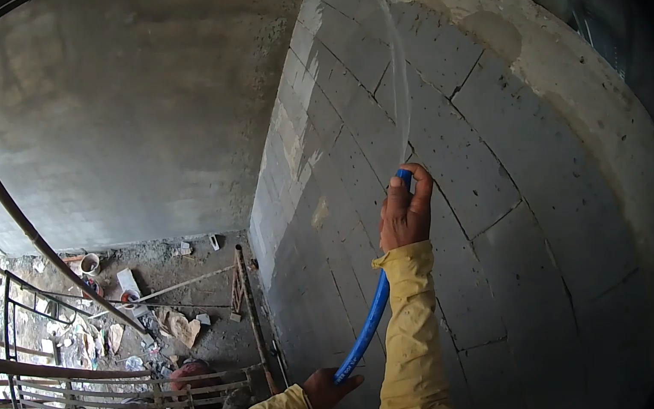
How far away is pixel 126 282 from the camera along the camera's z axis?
2128mm

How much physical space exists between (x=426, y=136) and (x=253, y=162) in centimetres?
180.6

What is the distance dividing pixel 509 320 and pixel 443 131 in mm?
536

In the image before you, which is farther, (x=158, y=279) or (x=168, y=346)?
(x=158, y=279)

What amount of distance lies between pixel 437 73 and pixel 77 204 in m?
2.904

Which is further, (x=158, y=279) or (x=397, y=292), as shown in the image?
(x=158, y=279)

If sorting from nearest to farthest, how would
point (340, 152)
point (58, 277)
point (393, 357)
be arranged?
point (393, 357) < point (340, 152) < point (58, 277)

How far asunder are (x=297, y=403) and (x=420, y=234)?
32.8cm

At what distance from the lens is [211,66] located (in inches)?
55.01

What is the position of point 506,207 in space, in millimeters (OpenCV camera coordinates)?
(431, 4, 522)

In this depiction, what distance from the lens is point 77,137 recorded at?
1270mm

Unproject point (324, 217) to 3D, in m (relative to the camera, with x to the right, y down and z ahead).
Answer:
(-0.014, 0.065, 1.350)

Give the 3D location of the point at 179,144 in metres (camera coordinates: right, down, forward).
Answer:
(-1.118, -0.477, 1.764)

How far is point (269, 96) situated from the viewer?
175.2cm

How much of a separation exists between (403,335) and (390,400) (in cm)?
10.2

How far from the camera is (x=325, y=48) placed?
43.85 inches

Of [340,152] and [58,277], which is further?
[58,277]

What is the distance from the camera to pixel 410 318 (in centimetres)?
30.7

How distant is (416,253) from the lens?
312mm

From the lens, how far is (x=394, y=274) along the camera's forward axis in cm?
32.3

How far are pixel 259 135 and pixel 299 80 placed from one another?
768mm

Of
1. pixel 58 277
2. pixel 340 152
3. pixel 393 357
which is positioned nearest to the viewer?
pixel 393 357

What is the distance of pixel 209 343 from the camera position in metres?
2.332
